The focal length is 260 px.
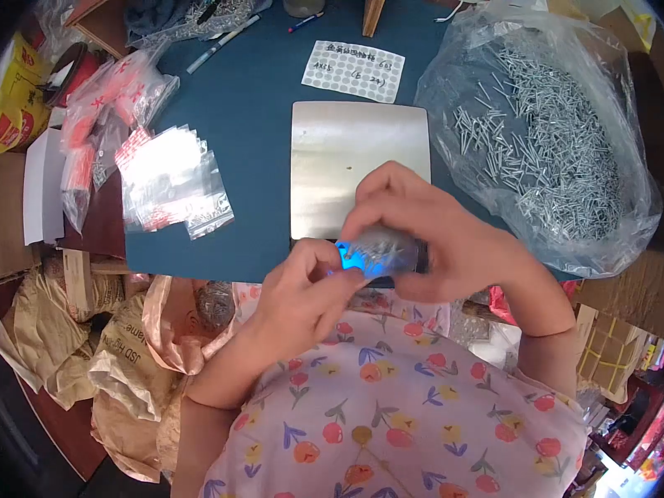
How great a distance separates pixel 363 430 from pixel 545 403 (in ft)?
0.592

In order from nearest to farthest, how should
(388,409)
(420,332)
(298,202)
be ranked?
1. (388,409)
2. (298,202)
3. (420,332)

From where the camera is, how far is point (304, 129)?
26.0cm

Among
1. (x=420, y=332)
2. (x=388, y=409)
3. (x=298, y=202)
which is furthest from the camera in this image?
(x=420, y=332)

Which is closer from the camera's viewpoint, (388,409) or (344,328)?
(388,409)

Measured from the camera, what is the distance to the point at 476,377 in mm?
224

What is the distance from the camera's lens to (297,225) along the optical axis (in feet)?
0.897

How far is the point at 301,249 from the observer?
18.5 centimetres

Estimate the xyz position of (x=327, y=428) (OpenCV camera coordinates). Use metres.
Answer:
(-0.006, 0.164, 0.190)

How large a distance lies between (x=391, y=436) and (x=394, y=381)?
59mm

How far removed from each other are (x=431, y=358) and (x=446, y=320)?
0.588 feet

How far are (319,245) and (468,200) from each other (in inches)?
9.20

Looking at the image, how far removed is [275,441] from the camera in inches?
6.85

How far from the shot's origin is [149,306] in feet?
1.209

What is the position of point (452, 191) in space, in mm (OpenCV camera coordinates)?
(156, -75, 300)

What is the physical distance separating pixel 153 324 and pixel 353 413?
0.383m

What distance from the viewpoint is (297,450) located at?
16.7 centimetres

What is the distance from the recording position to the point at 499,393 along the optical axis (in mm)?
188

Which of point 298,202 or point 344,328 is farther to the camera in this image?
point 344,328

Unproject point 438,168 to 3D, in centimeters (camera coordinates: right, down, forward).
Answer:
(13.6, -10.3, 29.7)

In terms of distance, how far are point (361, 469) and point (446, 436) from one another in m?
0.081

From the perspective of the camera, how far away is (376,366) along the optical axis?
24.1cm
